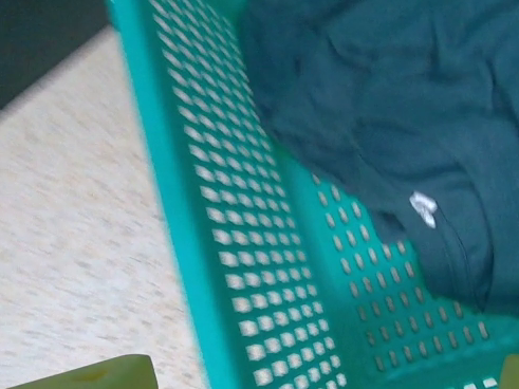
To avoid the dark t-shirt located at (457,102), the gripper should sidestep left.
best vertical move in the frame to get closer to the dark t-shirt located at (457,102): up
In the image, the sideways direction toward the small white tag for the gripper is right.
